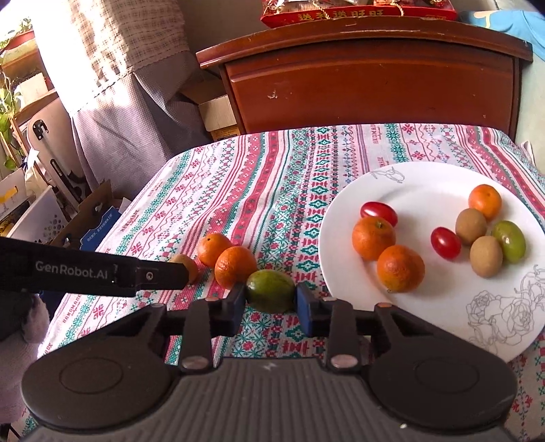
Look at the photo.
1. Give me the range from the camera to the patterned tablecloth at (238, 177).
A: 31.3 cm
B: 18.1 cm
A
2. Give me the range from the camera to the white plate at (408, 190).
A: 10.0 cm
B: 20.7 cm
B
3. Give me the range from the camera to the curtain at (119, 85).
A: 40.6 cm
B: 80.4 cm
A
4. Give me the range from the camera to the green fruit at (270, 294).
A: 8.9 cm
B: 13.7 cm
B
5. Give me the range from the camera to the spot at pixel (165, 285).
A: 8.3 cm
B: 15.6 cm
B
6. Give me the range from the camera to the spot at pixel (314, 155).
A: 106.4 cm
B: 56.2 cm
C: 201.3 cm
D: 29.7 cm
D
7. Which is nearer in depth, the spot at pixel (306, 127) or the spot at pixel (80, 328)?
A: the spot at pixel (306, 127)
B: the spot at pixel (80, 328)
B
